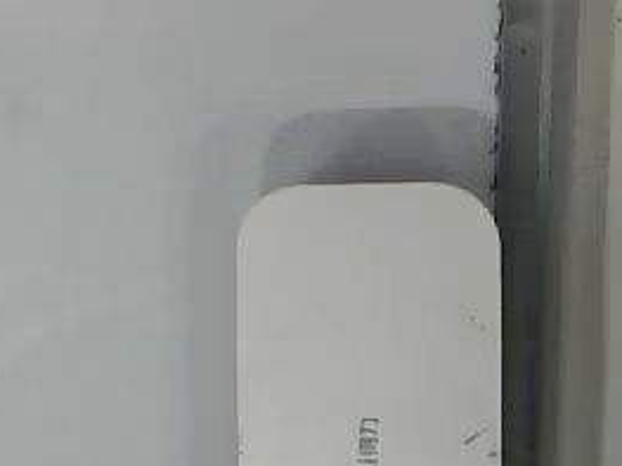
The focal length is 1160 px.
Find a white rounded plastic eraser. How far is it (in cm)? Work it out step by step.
Position in the image: (365, 282)
Opposite edges: (240, 456), (497, 456)
Apparent size = 497 - 240 = 257 px
Actual size ≈ 6.0 cm
Distance from the camera = focal length × actual size / apparent size = 1160 × 6.0 / 257 = 27.1 cm
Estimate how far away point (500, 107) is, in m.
0.289
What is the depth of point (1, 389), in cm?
31.2
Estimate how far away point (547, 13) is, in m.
0.286
